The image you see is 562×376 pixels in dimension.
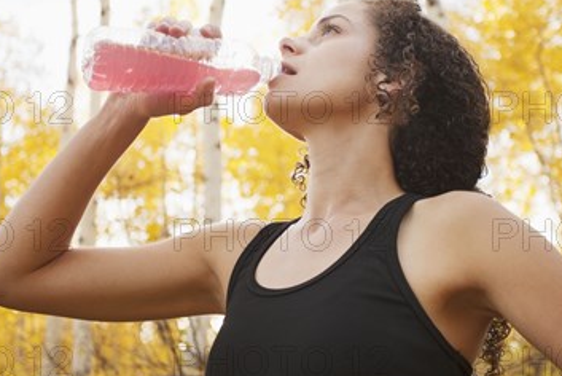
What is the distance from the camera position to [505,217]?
5.23 ft

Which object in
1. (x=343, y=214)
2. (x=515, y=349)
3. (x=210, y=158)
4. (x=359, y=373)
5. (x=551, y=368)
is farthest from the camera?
(x=210, y=158)

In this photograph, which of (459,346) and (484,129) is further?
(484,129)

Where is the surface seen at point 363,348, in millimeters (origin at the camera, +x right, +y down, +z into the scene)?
(144, 277, 1529)

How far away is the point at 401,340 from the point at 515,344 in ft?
20.9

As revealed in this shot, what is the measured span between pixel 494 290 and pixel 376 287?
0.21 m

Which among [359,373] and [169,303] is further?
[169,303]

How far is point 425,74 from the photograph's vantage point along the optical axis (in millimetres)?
2107

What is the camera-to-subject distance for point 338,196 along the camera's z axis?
194 cm

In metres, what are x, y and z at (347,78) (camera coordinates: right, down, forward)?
(0.15, -0.25, 2.00)

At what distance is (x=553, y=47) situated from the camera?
10.3 m

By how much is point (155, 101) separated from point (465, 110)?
762 mm

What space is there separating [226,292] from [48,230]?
0.46m

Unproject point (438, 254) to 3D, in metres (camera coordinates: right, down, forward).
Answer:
(0.29, 0.12, 1.59)

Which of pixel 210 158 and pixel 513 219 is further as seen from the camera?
pixel 210 158

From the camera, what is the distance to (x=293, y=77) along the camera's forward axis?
2.01 meters

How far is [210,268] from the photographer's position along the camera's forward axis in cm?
206

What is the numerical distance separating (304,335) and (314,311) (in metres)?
0.05

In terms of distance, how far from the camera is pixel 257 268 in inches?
72.8

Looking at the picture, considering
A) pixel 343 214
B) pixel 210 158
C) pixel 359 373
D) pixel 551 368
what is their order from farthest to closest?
1. pixel 210 158
2. pixel 551 368
3. pixel 343 214
4. pixel 359 373

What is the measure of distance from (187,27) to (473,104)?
73cm

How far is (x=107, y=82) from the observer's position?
7.77 feet

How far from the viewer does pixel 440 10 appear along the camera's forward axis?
7252 mm
